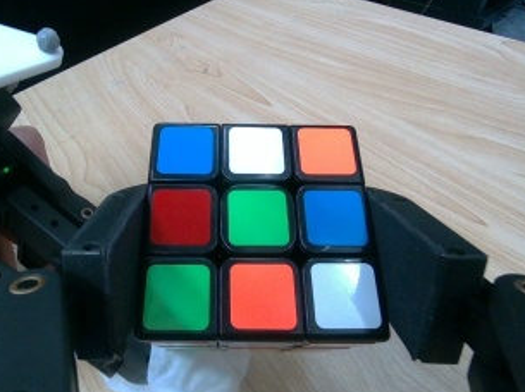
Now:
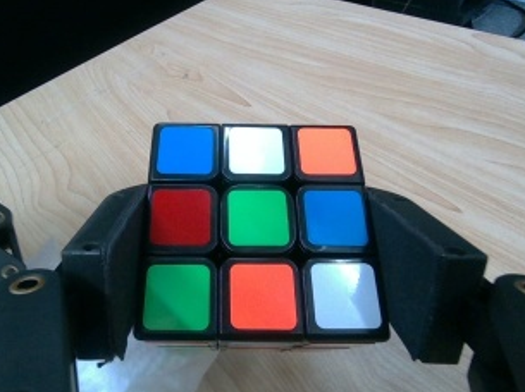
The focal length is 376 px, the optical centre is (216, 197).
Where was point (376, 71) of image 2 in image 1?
[400, 75]
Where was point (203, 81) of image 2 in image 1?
[223, 77]
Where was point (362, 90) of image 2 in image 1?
[386, 94]
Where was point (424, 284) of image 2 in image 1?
on the gripper
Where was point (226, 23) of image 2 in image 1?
[247, 18]
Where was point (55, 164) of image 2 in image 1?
[71, 154]
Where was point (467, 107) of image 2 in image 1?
[494, 117]
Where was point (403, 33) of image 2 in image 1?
[430, 37]
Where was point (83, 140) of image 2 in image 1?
[100, 131]
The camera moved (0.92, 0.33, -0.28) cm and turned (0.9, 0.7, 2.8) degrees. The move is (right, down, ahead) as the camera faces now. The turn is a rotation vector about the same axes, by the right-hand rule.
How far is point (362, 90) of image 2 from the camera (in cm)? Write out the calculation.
In image 1: (386, 94)
Lens distortion: small
Without the rotation = (386, 94) rotated by (-0.9, -0.7, -2.8) degrees = (375, 93)
Shift in x = 375 − 362 = 13 px
Pixels from centre = 375 − 216 = 159 px
Depth = (focal length × move right − pixels from centre × move ahead) / shift = (376 × 0.92 − 159 × (-0.28)) / 13 = (345.92 − (-44.52)) / 13 = 390.44 / 13 = 30.0 cm
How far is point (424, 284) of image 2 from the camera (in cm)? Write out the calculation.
In image 1: it moves with the camera, so can't triangulate
Estimated depth ≈ 6.4 cm
